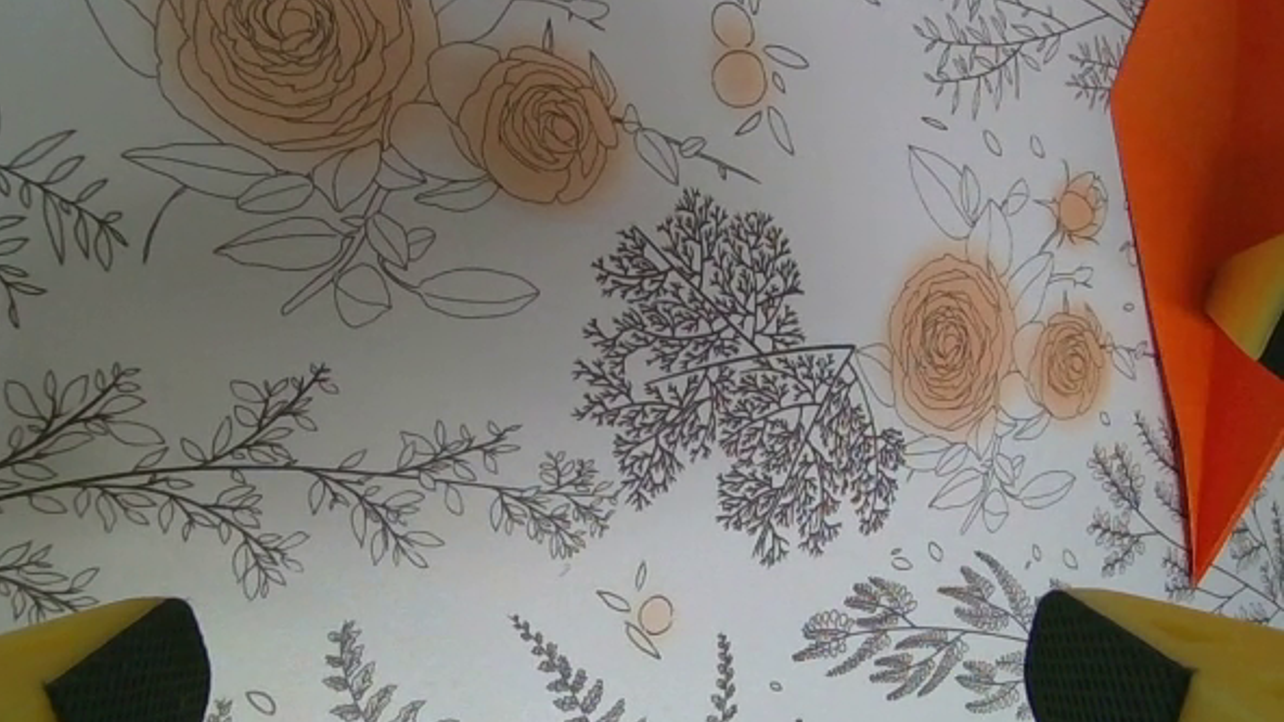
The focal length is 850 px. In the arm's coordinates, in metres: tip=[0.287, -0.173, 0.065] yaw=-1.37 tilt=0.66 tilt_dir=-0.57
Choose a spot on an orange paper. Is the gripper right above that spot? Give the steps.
Orange paper: pixel (1200, 89)
Spot straight below the gripper: (463, 536)
Error right in the picture ≈ 0.208 m
Error up in the picture ≈ 0.095 m
Picture right, in the arm's axes = (cos(yaw), sin(yaw)) = (cos(-1.37), sin(-1.37)) = (0.199, -0.980)
Picture up, in the arm's axes = (-sin(yaw), cos(yaw)) = (0.980, 0.199)
Move = error right × picture right + error up × picture up = 0.208 × (0.199, -0.980) + 0.095 × (0.980, 0.199) = (0.134, -0.185) m
Target = tip + move = (0.287, -0.173) + (0.134, -0.185) = (0.421, -0.358) m
Length of the move = √(0.134² + (-0.185)²) = 0.228 m
Lined up (within 0.02 m)? 0.228 ≥ 0.02, so no
